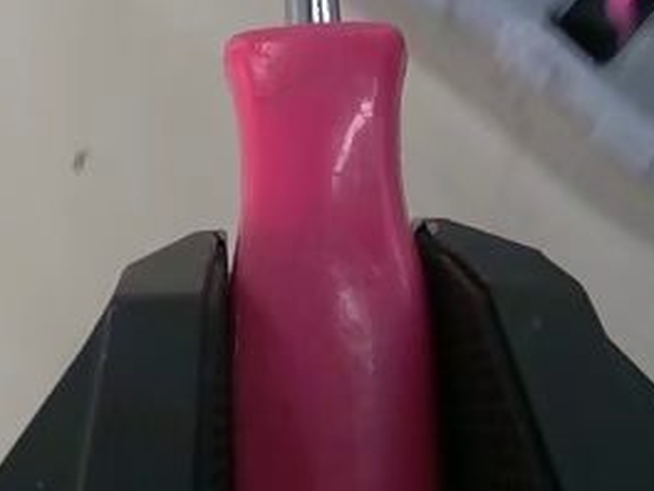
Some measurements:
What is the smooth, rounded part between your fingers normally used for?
Holding the tool by hand
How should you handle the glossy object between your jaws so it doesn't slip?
Keep a firm, even grip on both sides of its smooth handle.
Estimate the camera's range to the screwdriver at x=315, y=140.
About 9.1 cm
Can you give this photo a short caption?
Pink tool handle between dark gripper jaws
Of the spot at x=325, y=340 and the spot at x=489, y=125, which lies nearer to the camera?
The spot at x=325, y=340
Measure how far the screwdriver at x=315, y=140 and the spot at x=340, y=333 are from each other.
About 1.9 cm
